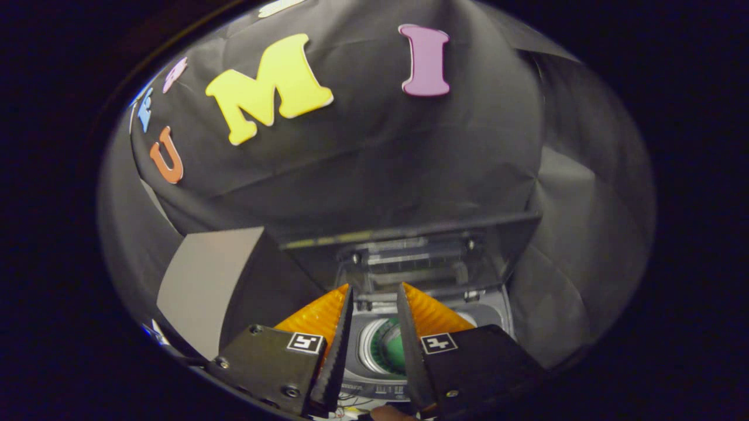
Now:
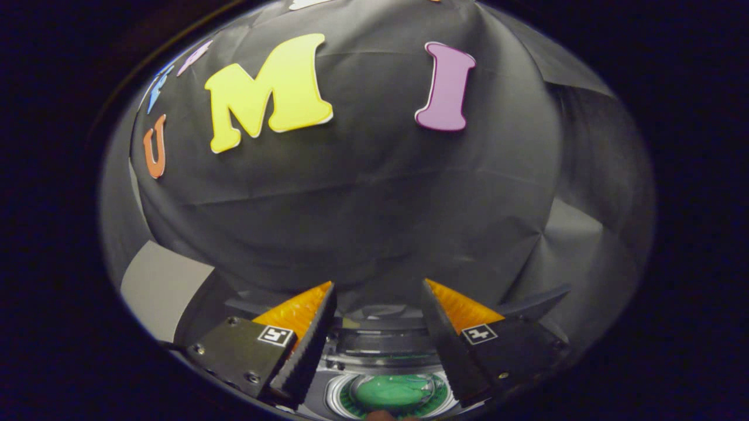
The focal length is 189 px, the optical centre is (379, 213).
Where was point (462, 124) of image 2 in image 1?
[446, 88]
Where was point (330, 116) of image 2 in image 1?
[331, 98]
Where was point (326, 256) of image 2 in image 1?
[348, 214]
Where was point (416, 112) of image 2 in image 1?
[403, 84]
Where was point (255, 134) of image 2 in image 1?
[269, 123]
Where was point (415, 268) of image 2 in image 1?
[427, 216]
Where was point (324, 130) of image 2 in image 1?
[327, 110]
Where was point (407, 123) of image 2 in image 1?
[396, 94]
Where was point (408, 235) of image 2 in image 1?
[415, 187]
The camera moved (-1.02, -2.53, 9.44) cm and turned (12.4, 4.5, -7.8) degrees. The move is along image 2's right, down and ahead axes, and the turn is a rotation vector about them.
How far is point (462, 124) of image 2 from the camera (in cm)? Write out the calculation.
Match in image 1: (446, 88)
Lens distortion: too large to triangulate
Depth: about 39.5 cm
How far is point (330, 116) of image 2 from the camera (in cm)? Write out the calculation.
Match in image 1: (331, 98)
Lens distortion: too large to triangulate
Depth: about 33.6 cm
